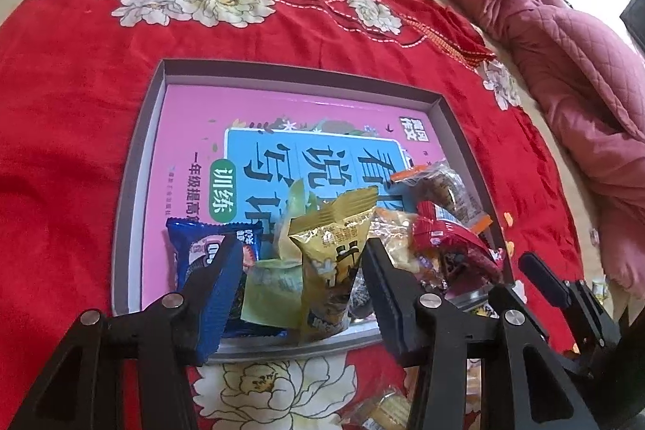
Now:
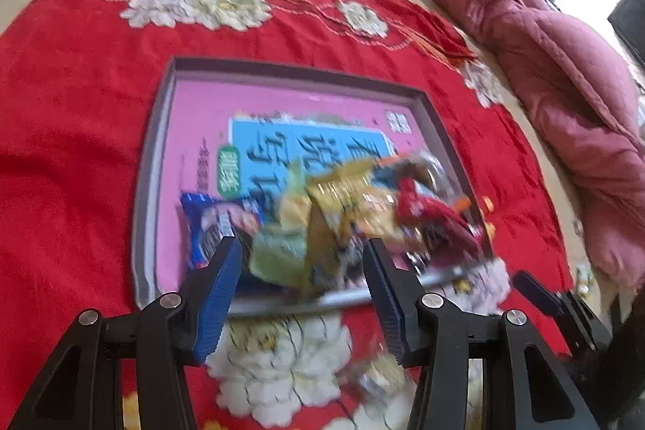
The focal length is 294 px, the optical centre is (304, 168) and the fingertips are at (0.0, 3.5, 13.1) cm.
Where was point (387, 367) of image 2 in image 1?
[393, 408]
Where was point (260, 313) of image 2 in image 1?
[254, 358]
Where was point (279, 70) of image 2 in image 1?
[281, 72]
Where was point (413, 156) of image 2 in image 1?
[430, 169]
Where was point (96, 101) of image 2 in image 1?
[79, 110]
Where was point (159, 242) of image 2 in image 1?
[144, 274]
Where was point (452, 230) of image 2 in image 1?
[472, 257]
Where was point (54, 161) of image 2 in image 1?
[33, 180]
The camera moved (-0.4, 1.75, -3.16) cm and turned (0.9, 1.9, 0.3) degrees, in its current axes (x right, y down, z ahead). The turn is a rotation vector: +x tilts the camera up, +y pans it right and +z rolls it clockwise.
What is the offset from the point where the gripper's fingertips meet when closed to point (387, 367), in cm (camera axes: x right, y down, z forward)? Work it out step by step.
Same point in image 1: (393, 408)
Lens distortion: too large to triangulate
Depth ≈ 17.1 cm
Right of the camera ≈ 6.0 cm
Down from the camera ≈ 14.4 cm
From the fingertips = (right, down, depth) − fingertips = (6.0, 14.4, 17.1) − (0.0, 3.5, 13.1) = (6.0, 10.9, 4.0) cm
Between the fingers? no
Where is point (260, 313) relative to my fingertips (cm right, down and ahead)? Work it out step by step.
Same point in image 1: (254, 358)
Lens distortion: too large to triangulate
Depth ≈ 16.2 cm
Right of the camera ≈ -2.7 cm
Down from the camera ≈ 8.8 cm
From the fingertips = (right, down, depth) − fingertips = (-2.7, 8.8, 16.2) − (0.0, 3.5, 13.1) = (-2.7, 5.3, 3.1) cm
Between the fingers? no
